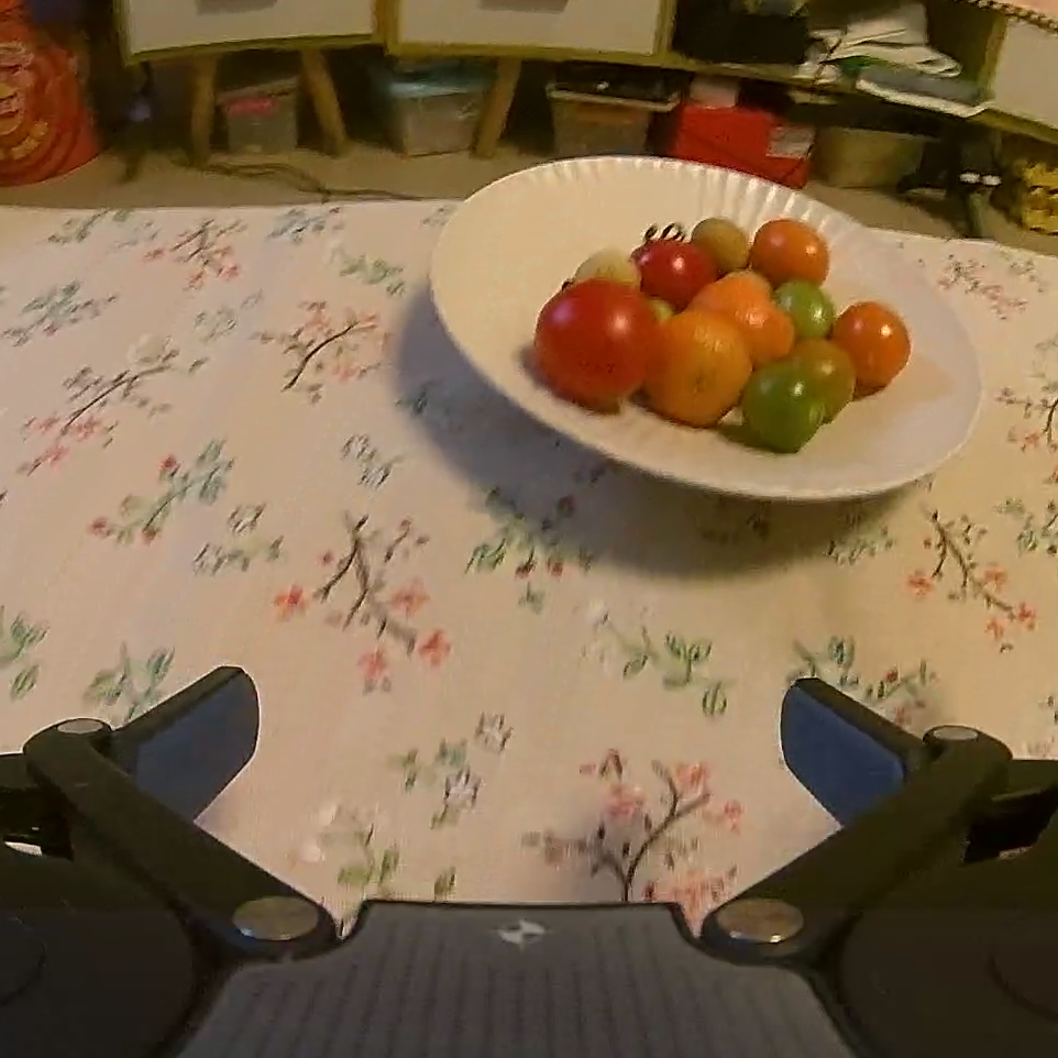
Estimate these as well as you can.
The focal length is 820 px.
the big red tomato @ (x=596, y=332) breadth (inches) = 1.4
